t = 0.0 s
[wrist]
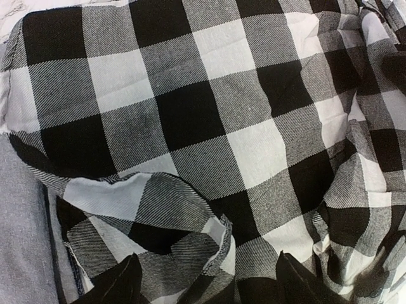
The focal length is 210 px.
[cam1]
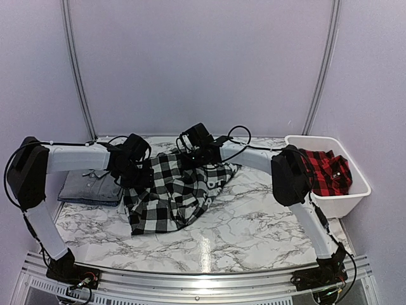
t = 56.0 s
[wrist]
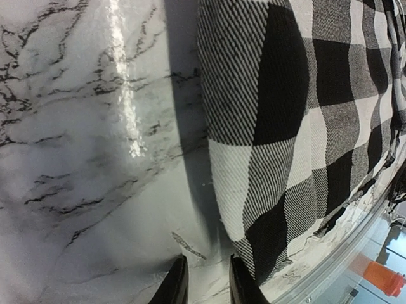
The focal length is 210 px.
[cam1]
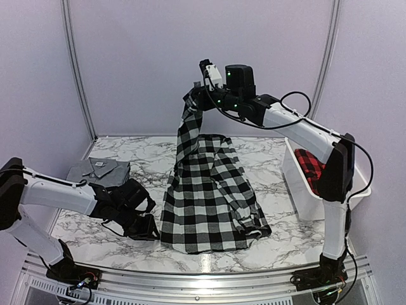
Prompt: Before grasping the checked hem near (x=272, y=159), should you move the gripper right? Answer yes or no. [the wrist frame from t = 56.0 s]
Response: Yes.

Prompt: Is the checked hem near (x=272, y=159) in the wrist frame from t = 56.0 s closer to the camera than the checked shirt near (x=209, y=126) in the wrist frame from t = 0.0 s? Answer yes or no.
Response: Yes.

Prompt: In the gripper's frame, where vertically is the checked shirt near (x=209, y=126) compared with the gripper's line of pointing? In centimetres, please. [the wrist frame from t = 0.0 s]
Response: up: 4.5

